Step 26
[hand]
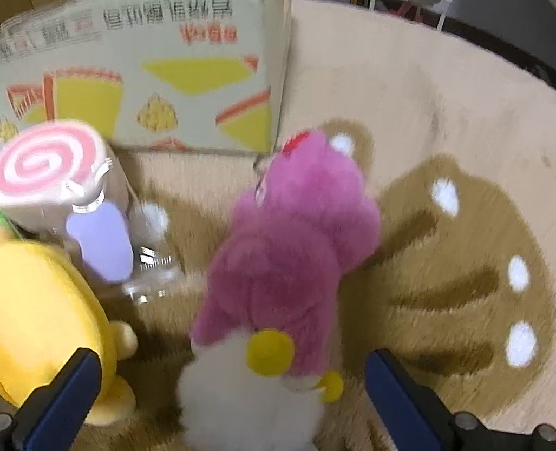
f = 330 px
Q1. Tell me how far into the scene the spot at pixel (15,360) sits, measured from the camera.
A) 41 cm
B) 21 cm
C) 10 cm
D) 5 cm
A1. C)

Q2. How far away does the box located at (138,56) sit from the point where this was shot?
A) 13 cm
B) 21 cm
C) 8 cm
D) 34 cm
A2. A)

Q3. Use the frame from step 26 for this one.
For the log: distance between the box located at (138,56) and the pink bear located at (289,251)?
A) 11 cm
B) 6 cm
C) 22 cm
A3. A)

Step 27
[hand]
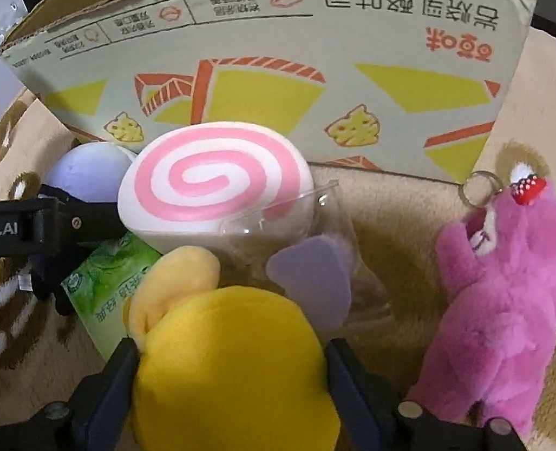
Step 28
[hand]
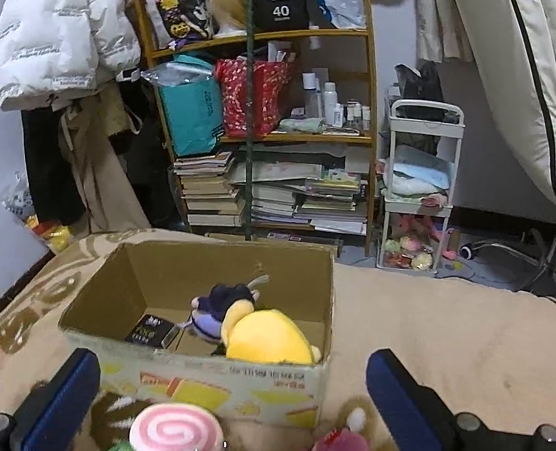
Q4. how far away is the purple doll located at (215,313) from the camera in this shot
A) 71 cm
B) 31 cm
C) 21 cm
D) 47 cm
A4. B)

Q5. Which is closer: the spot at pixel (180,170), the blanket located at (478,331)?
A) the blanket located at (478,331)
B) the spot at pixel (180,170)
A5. A)

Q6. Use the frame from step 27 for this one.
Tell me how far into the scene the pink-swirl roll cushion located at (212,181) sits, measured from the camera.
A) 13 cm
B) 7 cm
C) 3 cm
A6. A)

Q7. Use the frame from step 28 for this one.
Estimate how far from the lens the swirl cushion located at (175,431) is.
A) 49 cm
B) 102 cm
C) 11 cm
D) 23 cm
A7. D)

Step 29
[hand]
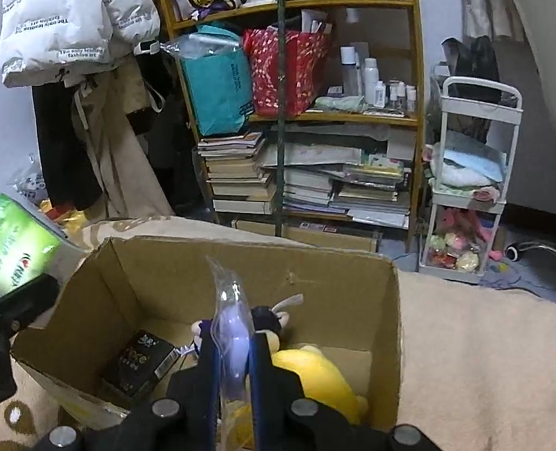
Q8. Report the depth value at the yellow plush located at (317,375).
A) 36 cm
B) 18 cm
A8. B)

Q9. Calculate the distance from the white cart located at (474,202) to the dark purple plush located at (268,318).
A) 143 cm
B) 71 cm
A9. B)

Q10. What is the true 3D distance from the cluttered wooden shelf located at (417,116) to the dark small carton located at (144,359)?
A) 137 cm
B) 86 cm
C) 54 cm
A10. B)

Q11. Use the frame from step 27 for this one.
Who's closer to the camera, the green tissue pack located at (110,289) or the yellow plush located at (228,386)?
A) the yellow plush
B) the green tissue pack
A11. A)

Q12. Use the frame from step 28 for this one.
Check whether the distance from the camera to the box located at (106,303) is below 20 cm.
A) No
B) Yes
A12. A)

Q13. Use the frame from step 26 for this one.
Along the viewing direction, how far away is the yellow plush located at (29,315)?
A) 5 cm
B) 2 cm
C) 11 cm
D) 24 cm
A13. C)

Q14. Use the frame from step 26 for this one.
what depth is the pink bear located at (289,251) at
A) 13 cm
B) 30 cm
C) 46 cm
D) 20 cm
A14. A)

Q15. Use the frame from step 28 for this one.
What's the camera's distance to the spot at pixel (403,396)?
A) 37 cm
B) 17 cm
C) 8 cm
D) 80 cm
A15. C)

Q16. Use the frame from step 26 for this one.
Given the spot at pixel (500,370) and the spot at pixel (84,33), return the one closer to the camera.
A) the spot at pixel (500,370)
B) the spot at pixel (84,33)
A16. B)

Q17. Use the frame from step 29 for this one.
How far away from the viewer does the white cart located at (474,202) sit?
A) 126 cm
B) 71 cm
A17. B)

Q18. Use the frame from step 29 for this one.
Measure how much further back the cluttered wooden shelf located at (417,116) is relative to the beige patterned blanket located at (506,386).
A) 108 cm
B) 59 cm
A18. B)

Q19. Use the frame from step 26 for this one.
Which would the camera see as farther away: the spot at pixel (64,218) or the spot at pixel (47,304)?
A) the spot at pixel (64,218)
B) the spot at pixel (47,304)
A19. A)

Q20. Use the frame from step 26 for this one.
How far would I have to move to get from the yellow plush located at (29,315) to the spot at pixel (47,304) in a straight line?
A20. 1 cm.

